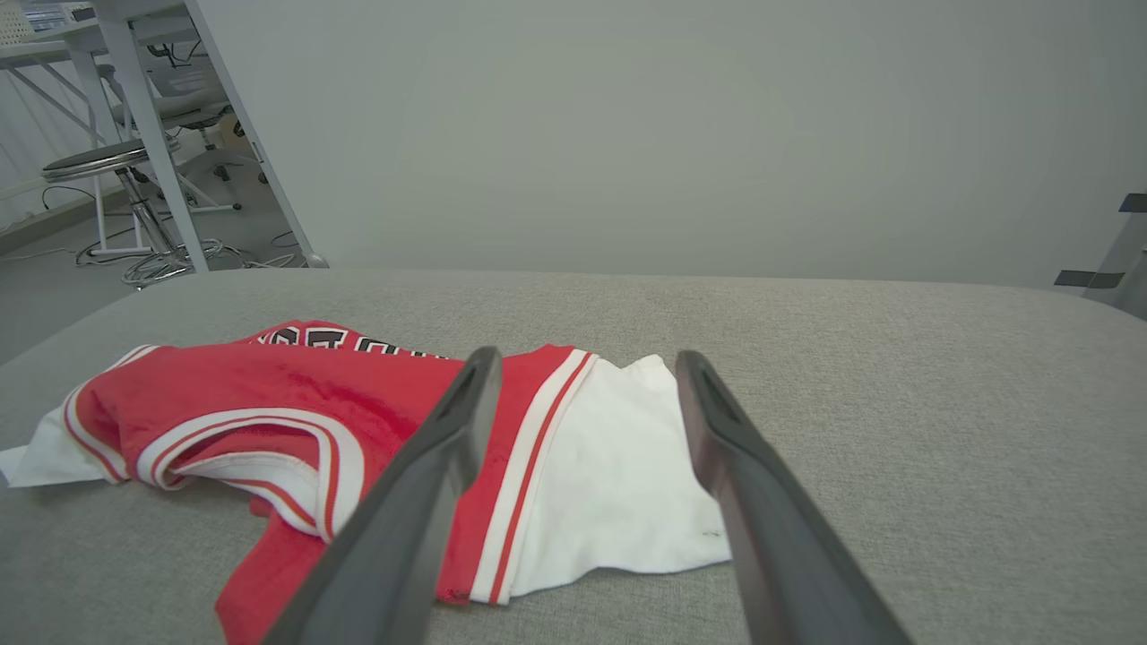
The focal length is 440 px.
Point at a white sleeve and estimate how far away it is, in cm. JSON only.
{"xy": [623, 511], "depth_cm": 20.2}
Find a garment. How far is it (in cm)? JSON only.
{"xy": [280, 413], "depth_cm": 22.7}
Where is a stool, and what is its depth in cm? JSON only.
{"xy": [113, 158], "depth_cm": 106.2}
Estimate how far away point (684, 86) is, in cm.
49.5
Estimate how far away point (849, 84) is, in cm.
44.7
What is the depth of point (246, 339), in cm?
29.9
